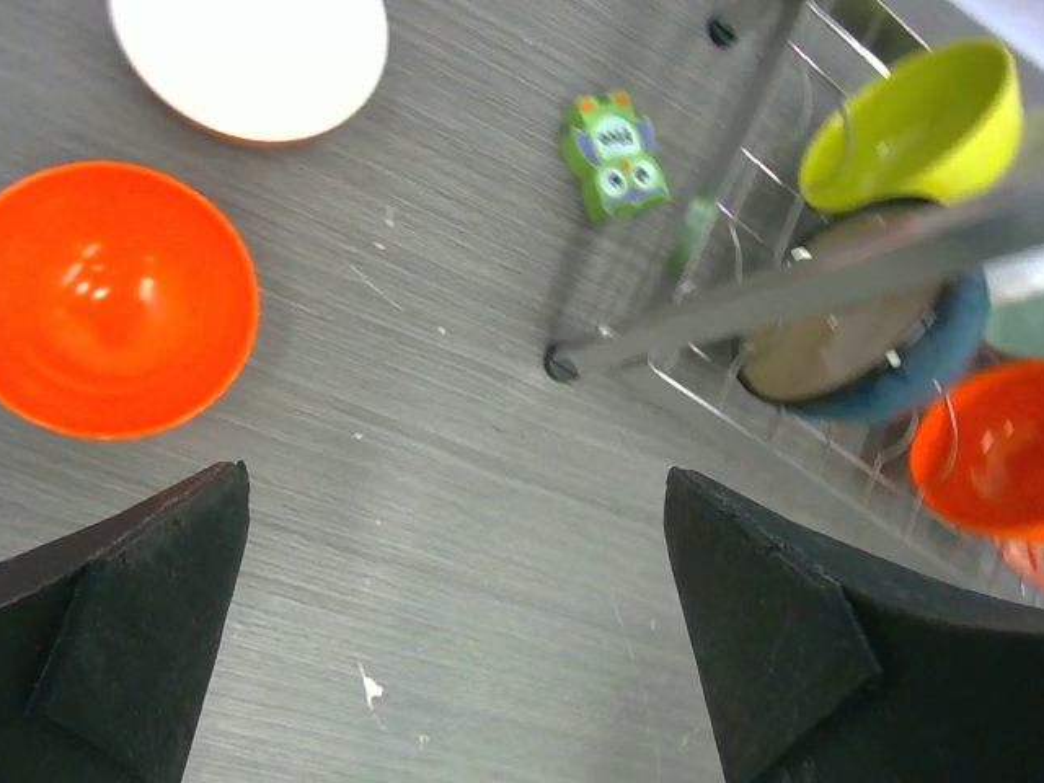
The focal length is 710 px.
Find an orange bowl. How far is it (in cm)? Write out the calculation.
Location: (103, 292)
Edges: (101, 162), (101, 437)
Size in the image = 437 - 162 = 275 px
True size ~ 11.2 cm
Depth = focal length * true size / size in the image = 710 * 11.2 / 275 = 28.9 cm
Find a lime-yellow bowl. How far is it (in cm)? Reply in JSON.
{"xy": [930, 131], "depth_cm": 38.9}
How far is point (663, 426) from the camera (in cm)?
42.4
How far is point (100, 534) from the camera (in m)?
0.10
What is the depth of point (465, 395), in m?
0.39
